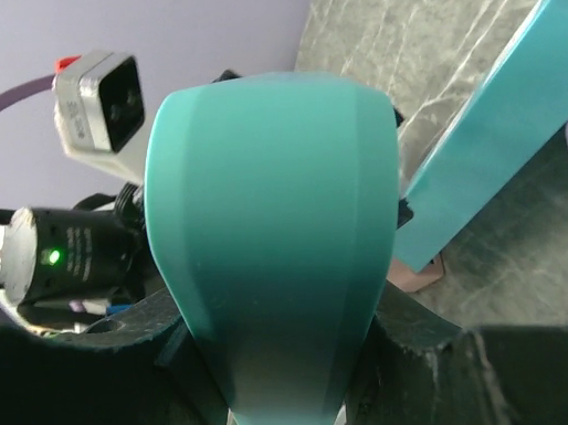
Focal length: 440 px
> depth of the point at [49, 280]
Measure in mm. No need to be exact. Just the number.
239
> Need depth of the point at [431, 337] from the camera. Measure in mm. No need to be exact. Just the number.
39
> Judge whether the point at [267, 368] lies more than 210 millimetres away from the camera. Reply YES or NO.
NO.
> Nearer to camera: the point at [503, 307], or the point at [18, 66]?
point at [503, 307]
